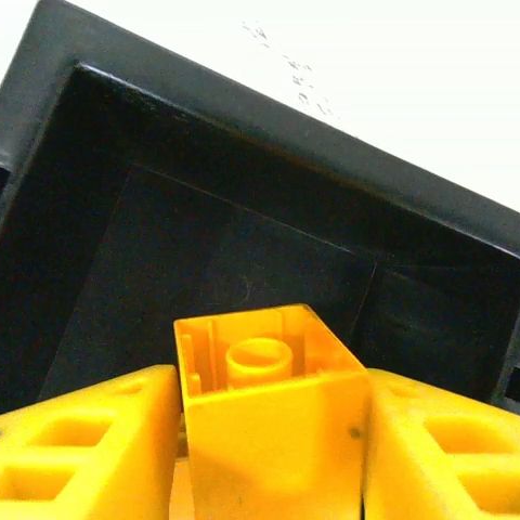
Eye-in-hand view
Q: how far are the fingertips from the yellow lego at pixel (270, 401) in centimeters? No need to be exact. -> 2cm
